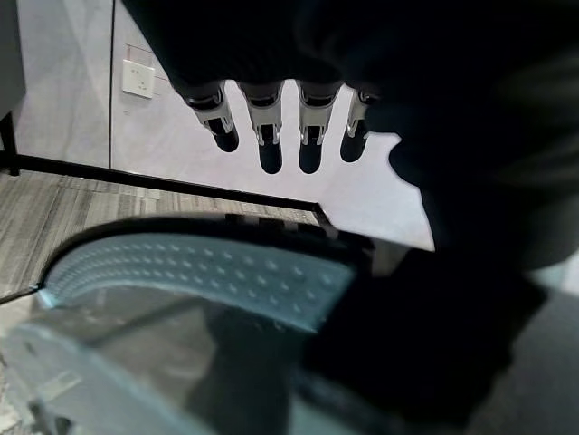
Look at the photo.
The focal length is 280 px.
Compute the depth of the spot at (x=317, y=187) in camera coordinates.
[1] 109.9 cm
[2] 160.5 cm
[3] 75.2 cm
[4] 51.5 cm
1
Calculate the distance from the spot at (x=80, y=308) to the spot at (x=317, y=187).
[1] 70.3 cm
[2] 103.0 cm
2
How far does the camera sit from the spot at (x=190, y=201)?
[1] 177.4 cm
[2] 125.8 cm
[3] 89.2 cm
3
Checking: how far is the spot at (x=78, y=149) from the spot at (x=141, y=343)?
[1] 88.3 cm
[2] 135.6 cm
1
distance camera the spot at (x=80, y=308)
[1] 3.9 cm
[2] 16.9 cm
[3] 6.4 cm
[4] 10.4 cm
4
Tell me how far into the scene the spot at (x=538, y=267) sits, measured from the camera.
[1] 6.8 cm
[2] 39.4 cm
[3] 22.0 cm
[4] 12.3 cm
1
Quick one: depth of the spot at (x=78, y=149)?
[1] 34.4 cm
[2] 353.9 cm
[3] 74.9 cm
[4] 162.8 cm
3
When you look at this photo, can you tell me which of the two, the spot at (x=14, y=42) or the spot at (x=141, y=343), is positioned farther away from the camera that took it?
[1] the spot at (x=14, y=42)
[2] the spot at (x=141, y=343)
1
